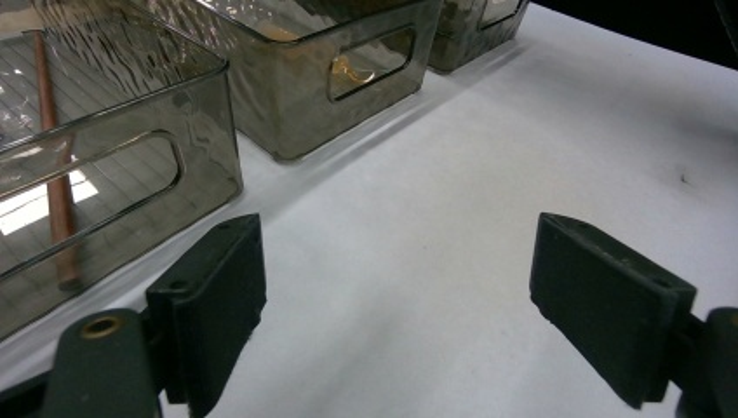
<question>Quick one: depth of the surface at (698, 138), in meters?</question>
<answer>0.317 m</answer>
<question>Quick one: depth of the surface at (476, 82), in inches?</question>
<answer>13.2 in</answer>
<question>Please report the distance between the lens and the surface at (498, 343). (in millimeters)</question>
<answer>169 mm</answer>
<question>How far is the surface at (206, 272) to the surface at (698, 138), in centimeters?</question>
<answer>40.4 cm</answer>
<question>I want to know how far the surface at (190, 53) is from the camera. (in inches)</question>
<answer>6.8 in</answer>
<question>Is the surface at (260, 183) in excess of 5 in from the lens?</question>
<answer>yes</answer>
